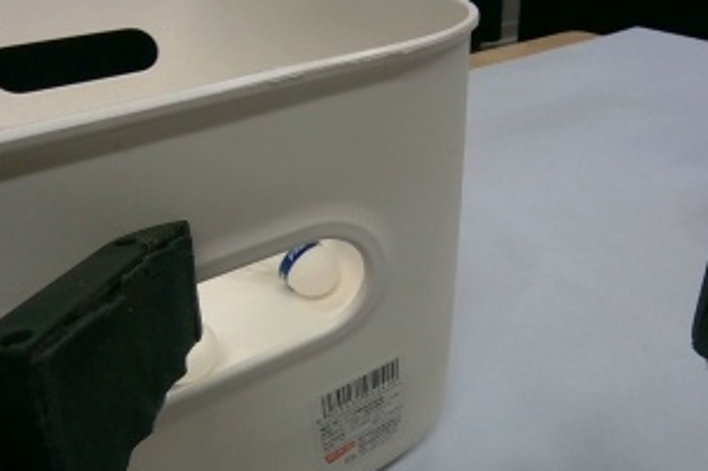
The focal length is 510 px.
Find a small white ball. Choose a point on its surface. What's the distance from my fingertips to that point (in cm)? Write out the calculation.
Where the fingertips would meet: pixel (442, 259), depth ≈ 11.4 cm
Small white ball: pixel (312, 268), depth ≈ 25.1 cm
Ahead = object depth - fingertip depth = 25.1 - 11.4 = 13.7 cm
Right of the fingertips ≈ -5.2 cm
Down from the fingertips ≈ 1.4 cm
Distance = sqrt(ahead^2 + right^2 + down^2) = sqrt(13.7^2 + (-5.2)^2 + 1.4^2) = 14.7 cm
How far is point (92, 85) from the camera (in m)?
0.29
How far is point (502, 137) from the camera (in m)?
0.41
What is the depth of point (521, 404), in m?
0.20
